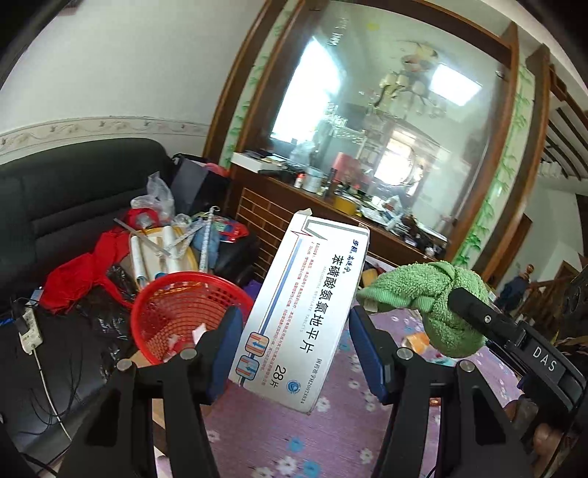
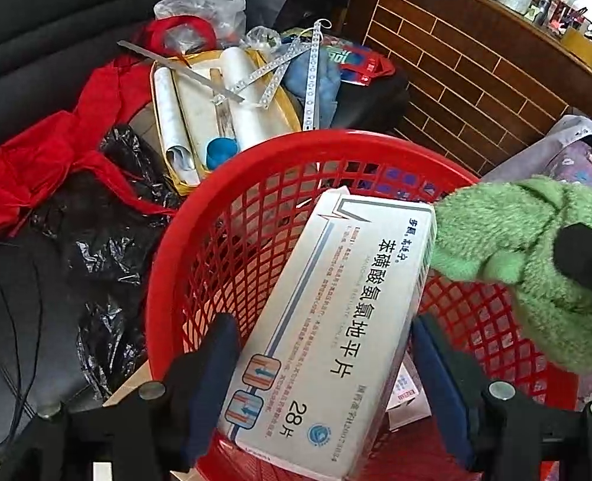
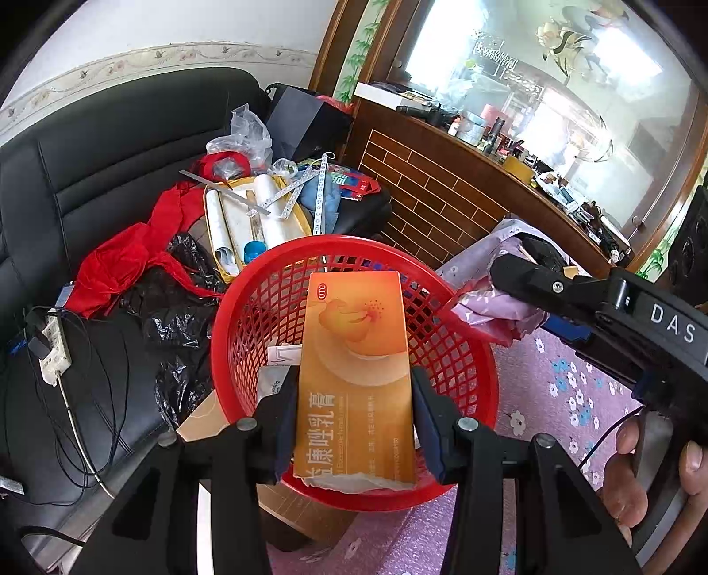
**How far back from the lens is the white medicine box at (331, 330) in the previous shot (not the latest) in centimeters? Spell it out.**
Eleven centimetres.

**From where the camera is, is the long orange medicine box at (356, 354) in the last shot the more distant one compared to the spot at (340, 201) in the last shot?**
No.

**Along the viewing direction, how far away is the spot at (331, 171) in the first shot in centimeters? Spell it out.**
One hundred six centimetres.

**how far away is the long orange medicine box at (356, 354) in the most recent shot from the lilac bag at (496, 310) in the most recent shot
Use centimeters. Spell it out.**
Seven centimetres.

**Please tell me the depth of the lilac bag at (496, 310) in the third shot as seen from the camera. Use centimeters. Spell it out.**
Twelve centimetres.

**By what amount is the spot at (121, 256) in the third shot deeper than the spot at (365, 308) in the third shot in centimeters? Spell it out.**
Thirty-nine centimetres.

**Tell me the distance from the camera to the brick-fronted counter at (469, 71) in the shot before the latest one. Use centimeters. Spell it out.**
Seventy-five centimetres.

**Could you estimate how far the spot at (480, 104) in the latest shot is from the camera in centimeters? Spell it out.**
Seventy-three centimetres.

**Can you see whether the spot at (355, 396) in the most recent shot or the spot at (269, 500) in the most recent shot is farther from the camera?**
The spot at (269, 500) in the most recent shot.

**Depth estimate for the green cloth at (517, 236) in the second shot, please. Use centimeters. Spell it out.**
Eleven centimetres.

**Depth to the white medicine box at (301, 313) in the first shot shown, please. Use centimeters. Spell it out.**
Twelve centimetres.

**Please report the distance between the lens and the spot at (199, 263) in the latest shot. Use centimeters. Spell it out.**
Fifty-six centimetres.

